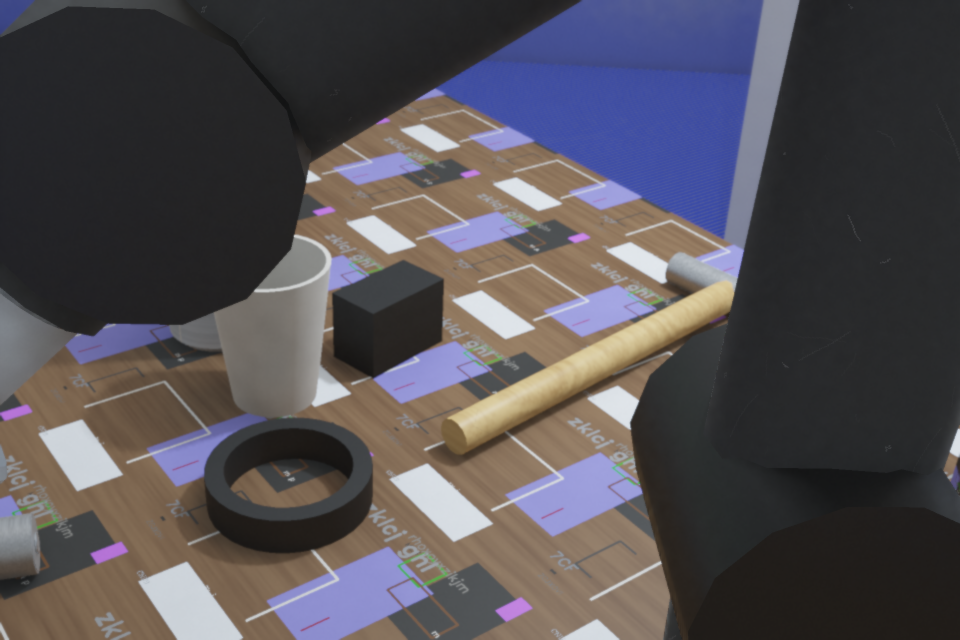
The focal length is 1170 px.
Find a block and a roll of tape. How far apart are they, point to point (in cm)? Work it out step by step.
Block: pixel (387, 318), depth: about 80.3 cm
Roll of tape: pixel (290, 521), depth: about 64.9 cm
Gap across the image: about 12.0 cm
Depth gap = 80.3 - 64.9 = 15.4 cm
Total distance = sqrt(gap across the image^2 + depth gap^2) = sqrt(12.0^2 + 15.4^2) = 19.5 cm
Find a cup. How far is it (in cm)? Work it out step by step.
Position in the image: (278, 334)
Opposite edges: (215, 319), (323, 330)
Span in pixels = sqrt((323 - 215)^2 + (330 - 319)^2) = 109 px
True span: about 6.8 cm
Depth = focal length * true span / span in pixels = 1170 * 6.8 / 109 = 73.0 cm
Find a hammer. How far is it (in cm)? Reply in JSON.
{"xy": [597, 357], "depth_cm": 80.9}
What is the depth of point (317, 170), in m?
1.12
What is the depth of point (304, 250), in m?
0.78
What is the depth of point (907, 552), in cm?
35.4
